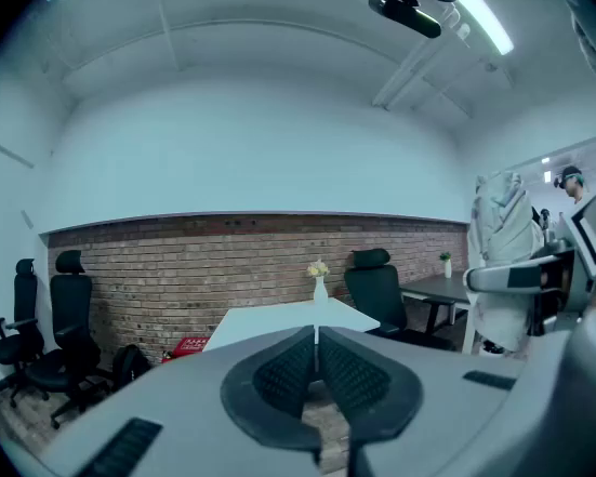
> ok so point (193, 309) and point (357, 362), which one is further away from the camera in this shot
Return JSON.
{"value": "point (193, 309)"}
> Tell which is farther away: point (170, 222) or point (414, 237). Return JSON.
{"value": "point (414, 237)"}
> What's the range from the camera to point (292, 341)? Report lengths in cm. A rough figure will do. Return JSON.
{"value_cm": 9}
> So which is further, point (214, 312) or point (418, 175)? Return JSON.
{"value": "point (418, 175)"}
